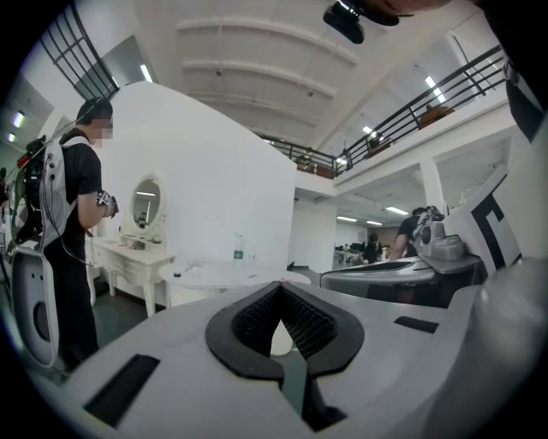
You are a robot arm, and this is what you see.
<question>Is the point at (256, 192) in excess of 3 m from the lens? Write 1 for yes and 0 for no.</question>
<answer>0</answer>
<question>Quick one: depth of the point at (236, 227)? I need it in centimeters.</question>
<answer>It's roughly 127.0 cm from the lens.</answer>
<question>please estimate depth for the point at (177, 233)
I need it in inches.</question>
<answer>It's 43.5 in away.</answer>
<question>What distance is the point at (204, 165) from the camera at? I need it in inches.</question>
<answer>Its depth is about 47.7 in.</answer>
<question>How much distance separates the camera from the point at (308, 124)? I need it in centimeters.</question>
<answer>418.6 cm or so.</answer>
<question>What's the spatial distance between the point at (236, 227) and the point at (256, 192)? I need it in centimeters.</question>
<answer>~42.1 cm</answer>
